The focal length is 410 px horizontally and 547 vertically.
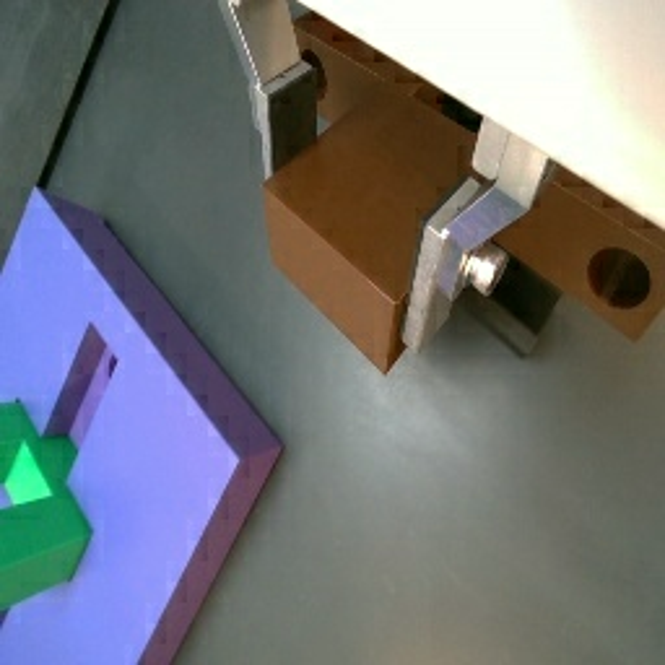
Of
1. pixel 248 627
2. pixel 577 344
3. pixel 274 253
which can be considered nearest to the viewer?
pixel 274 253

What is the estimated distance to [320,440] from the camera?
0.26 m

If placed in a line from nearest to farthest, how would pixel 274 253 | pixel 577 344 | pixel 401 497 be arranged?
pixel 274 253 → pixel 577 344 → pixel 401 497

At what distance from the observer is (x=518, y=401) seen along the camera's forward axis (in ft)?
0.71

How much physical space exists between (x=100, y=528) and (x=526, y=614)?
0.822 feet

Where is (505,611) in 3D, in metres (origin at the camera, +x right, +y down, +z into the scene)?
(0.095, 0.110, 0.213)

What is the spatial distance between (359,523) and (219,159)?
21.6 cm

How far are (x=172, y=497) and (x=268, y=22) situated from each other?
19.0 cm

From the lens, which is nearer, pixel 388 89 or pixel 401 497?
pixel 388 89

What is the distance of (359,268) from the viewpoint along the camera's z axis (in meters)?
0.14

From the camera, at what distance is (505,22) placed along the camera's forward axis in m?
0.06

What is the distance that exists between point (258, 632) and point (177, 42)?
0.34 meters

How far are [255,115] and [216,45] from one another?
193mm

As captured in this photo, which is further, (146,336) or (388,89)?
(146,336)

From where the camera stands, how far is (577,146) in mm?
62

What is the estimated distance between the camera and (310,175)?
6.32 inches

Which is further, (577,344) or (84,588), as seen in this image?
(84,588)

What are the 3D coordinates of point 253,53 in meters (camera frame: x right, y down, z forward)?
(-0.025, -0.074, 0.141)

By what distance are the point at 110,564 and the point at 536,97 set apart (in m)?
0.28

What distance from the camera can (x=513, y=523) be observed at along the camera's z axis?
0.702ft

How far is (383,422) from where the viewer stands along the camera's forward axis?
24.4 centimetres

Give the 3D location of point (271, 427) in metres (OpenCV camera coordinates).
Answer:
(-0.036, 0.046, 0.272)

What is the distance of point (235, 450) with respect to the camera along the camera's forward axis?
8.70 inches
